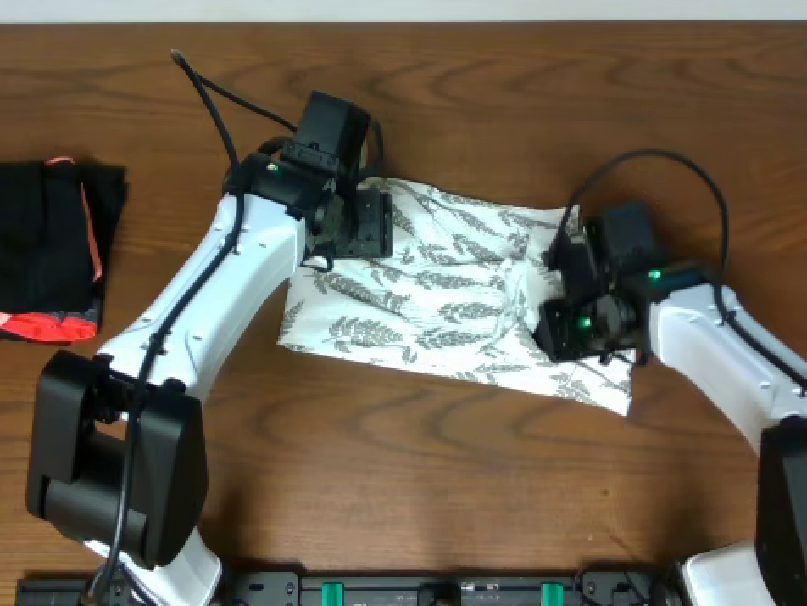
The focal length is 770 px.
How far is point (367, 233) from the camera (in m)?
0.759
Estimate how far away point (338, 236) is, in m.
0.713
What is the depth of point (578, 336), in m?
0.793
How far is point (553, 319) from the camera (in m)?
0.801
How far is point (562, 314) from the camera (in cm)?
80.5
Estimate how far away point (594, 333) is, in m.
0.766
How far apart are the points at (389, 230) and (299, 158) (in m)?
0.158
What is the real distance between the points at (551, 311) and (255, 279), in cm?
37.6
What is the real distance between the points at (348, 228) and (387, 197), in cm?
7.7
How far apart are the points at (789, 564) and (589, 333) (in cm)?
33.8
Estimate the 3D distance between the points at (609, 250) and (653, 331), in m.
0.122
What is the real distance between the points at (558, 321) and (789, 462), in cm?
37.4
